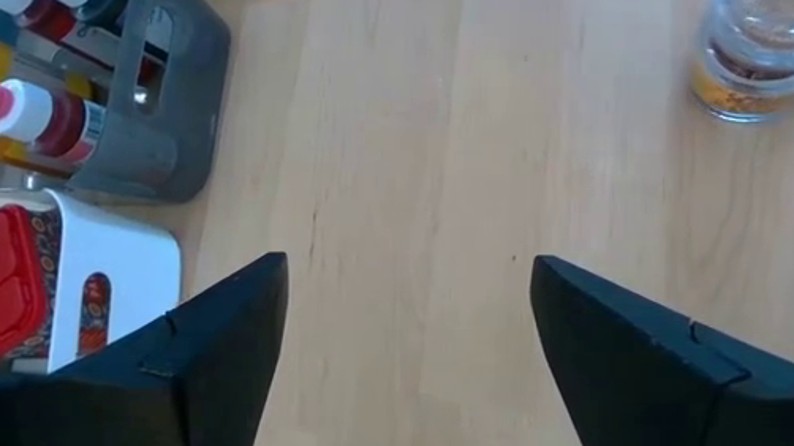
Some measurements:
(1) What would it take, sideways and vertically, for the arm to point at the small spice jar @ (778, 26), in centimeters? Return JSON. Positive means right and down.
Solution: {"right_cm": 11.8, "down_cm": -4.9}
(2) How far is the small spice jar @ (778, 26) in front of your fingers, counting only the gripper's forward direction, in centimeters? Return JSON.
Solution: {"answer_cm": 6.6}
